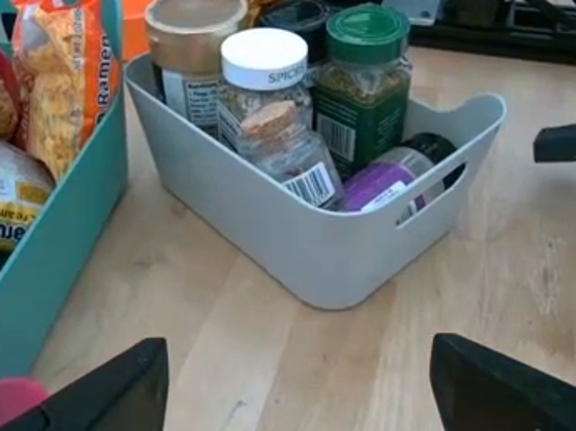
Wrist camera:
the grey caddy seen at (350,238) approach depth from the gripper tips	5 inches
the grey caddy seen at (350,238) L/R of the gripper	Right
